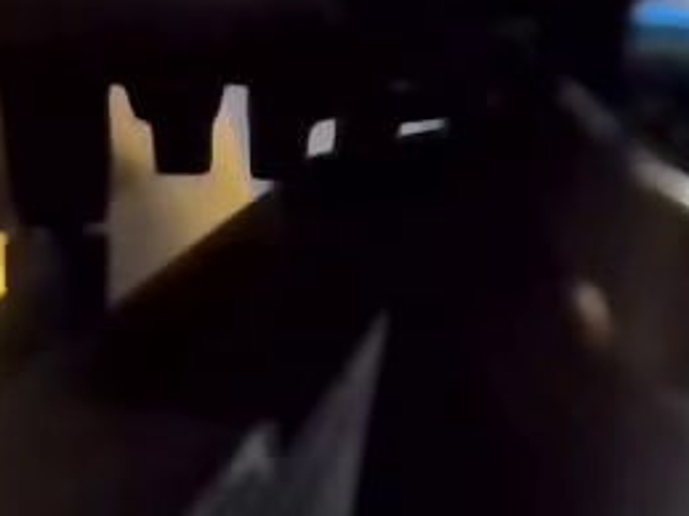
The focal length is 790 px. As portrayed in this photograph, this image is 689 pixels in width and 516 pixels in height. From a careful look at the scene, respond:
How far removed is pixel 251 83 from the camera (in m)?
0.09

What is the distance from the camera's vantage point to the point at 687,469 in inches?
2.14

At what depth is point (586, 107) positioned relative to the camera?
2.12 inches

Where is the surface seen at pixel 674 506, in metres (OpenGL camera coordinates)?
(0.021, -0.016, -0.056)

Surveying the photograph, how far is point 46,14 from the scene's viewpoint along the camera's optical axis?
59mm

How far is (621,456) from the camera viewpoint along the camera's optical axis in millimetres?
55

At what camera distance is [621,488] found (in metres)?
0.06

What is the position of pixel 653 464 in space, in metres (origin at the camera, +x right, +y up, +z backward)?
(0.019, -0.013, -0.055)

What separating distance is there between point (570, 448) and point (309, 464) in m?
0.02

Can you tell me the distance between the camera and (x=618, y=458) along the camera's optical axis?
5.5cm

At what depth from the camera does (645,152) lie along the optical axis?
0.161 ft

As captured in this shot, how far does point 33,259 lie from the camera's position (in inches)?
5.00

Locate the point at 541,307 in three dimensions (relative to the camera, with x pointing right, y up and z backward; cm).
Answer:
(1.3, -0.3, -5.6)
